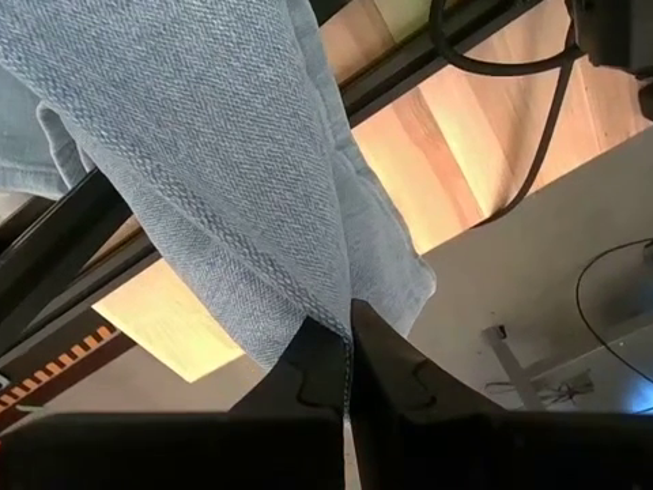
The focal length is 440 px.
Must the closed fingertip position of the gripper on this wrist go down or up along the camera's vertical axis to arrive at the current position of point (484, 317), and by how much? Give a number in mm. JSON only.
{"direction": "down", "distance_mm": 204}

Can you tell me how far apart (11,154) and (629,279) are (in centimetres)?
156.5

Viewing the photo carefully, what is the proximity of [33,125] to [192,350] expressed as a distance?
0.191m

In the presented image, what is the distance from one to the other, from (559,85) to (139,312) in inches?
12.01

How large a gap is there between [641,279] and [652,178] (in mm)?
344

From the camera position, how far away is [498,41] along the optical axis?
24.5cm

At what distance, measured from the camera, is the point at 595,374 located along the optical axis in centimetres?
130.2

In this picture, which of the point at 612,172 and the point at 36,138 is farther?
the point at 612,172

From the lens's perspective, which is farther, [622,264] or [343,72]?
[622,264]

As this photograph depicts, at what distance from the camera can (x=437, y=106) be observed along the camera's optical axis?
0.266m

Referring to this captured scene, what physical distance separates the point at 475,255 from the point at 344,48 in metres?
1.094

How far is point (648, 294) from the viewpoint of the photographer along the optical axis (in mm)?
1400

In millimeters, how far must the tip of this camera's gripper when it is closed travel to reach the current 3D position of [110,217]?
94

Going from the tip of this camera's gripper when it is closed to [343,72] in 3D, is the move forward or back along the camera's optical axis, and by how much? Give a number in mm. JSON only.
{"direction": "forward", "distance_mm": 133}

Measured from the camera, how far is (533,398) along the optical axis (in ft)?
4.273

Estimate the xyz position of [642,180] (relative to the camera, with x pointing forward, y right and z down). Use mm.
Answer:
(1182, 813, -167)

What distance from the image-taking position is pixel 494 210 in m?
0.313

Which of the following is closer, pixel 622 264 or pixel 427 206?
pixel 427 206

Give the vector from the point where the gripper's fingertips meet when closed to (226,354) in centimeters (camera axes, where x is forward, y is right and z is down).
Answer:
(23.2, -8.2, 6.7)

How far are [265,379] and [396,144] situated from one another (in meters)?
0.231

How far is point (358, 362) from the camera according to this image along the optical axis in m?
0.082

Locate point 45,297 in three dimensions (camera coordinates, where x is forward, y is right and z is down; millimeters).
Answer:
(139, -93, 17)

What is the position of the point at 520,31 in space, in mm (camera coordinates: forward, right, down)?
(246, 105, -116)

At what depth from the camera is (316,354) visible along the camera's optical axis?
0.075 metres

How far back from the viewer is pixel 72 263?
0.143m
